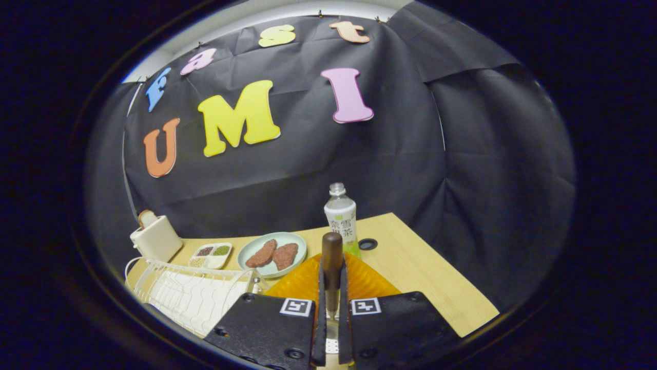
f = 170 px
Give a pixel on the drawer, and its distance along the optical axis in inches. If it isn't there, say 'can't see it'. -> can't see it
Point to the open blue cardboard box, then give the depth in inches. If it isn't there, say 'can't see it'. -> can't see it
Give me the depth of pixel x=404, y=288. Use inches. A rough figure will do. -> 9 inches
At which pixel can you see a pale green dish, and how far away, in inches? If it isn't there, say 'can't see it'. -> x=256, y=244, 17 inches
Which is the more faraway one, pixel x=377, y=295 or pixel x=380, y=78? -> pixel x=380, y=78
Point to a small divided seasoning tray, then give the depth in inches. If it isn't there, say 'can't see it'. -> x=211, y=254, 15 inches
